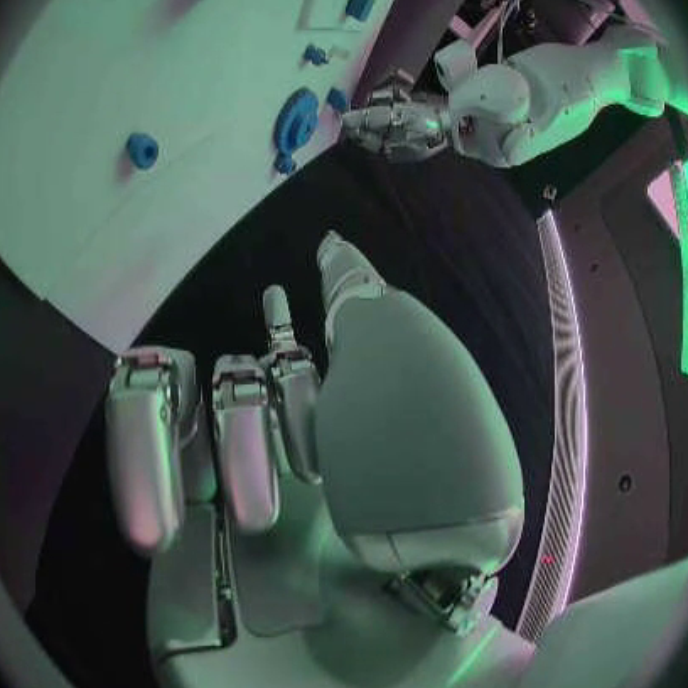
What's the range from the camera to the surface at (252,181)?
I'd say 8.0 in.
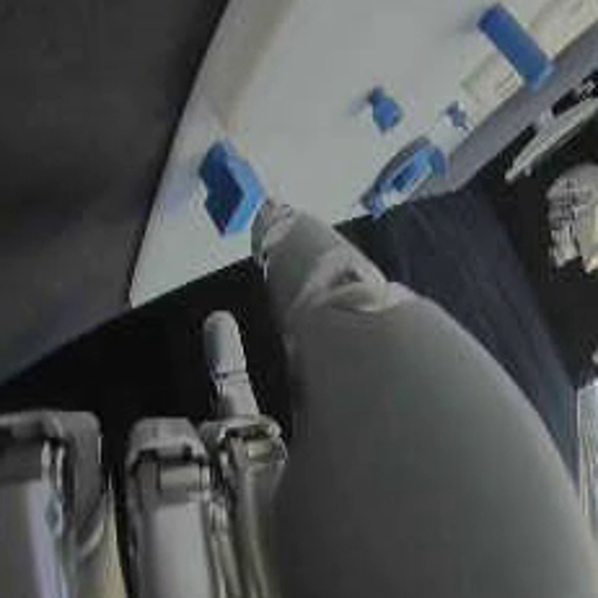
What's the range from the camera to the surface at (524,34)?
I'd say 5.3 in.
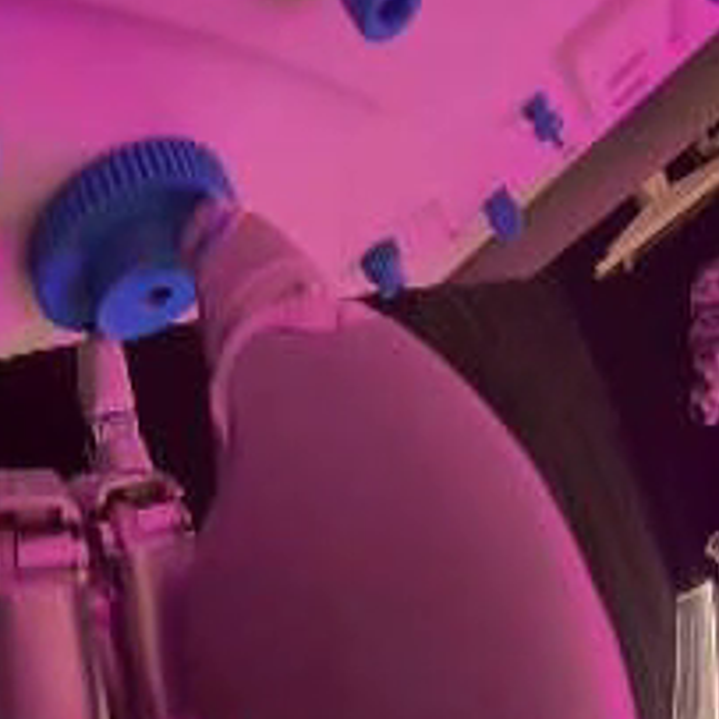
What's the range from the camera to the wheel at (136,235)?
I'd say 4.2 in.
